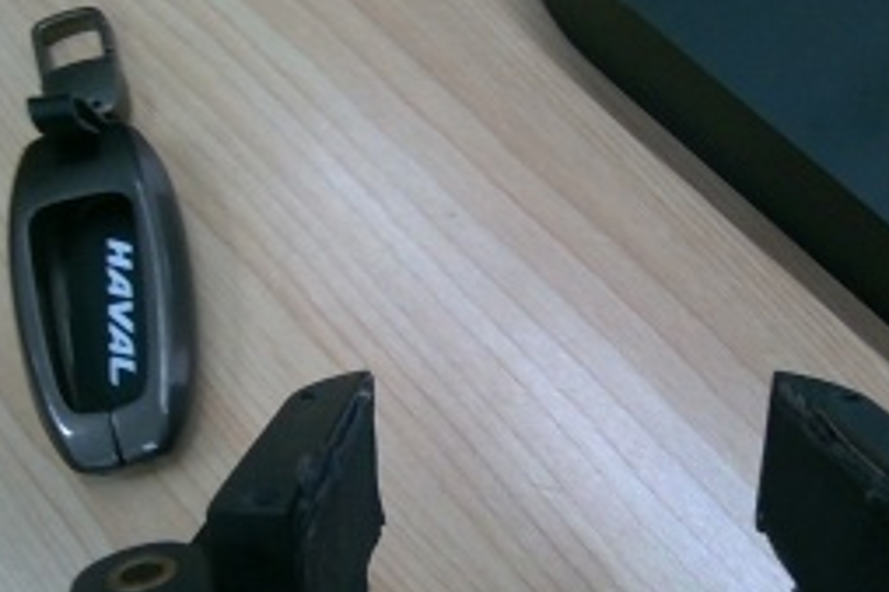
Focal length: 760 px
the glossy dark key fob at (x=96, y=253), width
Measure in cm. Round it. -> The glossy dark key fob at (x=96, y=253): about 4 centimeters.
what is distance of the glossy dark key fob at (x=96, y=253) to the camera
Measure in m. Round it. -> Maybe 0.18 meters.
